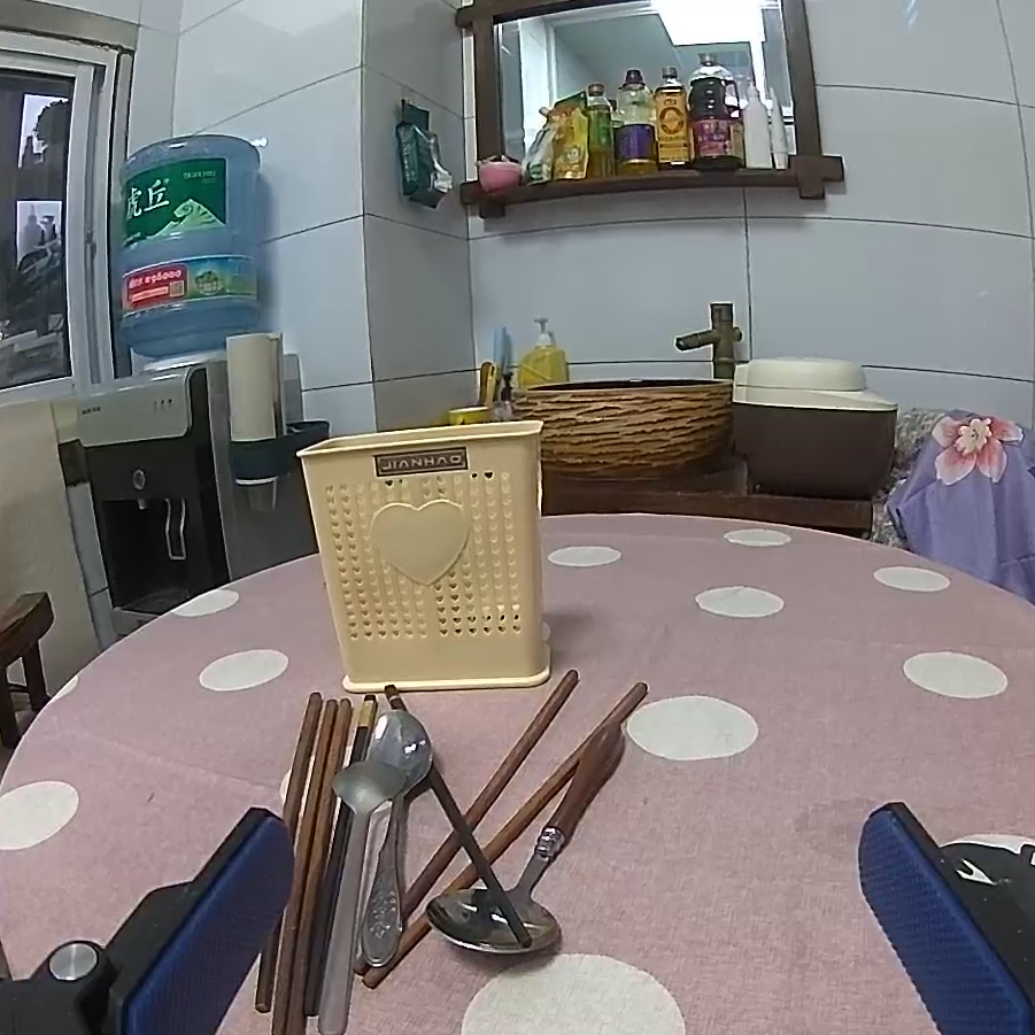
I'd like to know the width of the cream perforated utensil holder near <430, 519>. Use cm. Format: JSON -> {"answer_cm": 13.2}
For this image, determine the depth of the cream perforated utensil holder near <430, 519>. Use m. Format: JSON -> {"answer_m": 0.395}
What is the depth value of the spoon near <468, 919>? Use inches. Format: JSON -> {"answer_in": 9.1}
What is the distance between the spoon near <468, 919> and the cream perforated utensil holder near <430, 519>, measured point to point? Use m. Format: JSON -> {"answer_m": 0.234}
